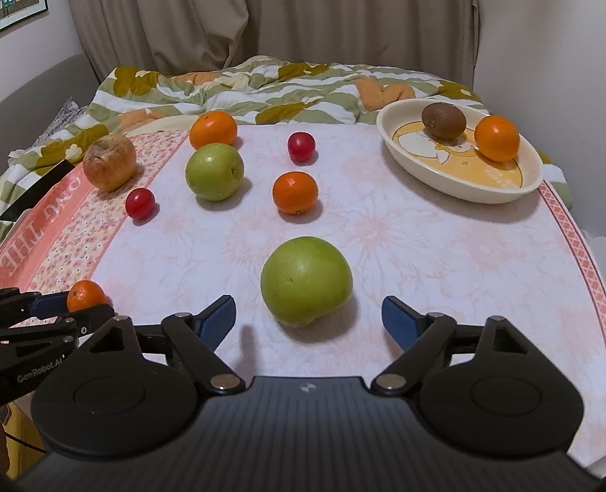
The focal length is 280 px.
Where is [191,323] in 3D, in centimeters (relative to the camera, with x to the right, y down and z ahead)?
(-4.4, 3.4, 9.8)

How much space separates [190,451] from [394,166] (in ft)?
0.942

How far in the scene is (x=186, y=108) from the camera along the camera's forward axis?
2.827ft

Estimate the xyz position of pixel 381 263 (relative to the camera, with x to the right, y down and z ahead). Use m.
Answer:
(0.054, 0.021, 0.200)

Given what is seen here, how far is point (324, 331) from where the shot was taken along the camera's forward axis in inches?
6.63

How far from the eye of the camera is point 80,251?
226 millimetres

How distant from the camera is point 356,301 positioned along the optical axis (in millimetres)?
181

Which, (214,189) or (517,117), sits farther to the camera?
(517,117)

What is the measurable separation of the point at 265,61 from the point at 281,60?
17.0cm

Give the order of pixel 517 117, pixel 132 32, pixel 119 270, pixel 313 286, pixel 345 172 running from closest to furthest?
pixel 313 286, pixel 119 270, pixel 345 172, pixel 517 117, pixel 132 32

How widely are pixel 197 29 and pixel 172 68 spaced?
254 millimetres

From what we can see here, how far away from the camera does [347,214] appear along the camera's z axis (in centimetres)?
23.5

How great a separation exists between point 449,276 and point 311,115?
57.7 cm

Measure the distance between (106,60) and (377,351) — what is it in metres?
1.880

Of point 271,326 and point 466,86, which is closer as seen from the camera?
point 271,326

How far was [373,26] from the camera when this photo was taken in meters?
1.064

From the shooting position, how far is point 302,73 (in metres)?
1.053

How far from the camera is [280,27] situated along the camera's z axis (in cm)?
111.0

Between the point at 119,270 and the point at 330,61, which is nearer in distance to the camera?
the point at 119,270

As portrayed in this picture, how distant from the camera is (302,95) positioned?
84.6cm

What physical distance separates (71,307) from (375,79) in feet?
3.685

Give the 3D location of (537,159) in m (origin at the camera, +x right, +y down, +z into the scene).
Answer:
(0.260, -0.086, 0.232)

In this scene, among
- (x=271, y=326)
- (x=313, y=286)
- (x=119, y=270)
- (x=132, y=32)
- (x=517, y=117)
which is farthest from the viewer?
(x=132, y=32)
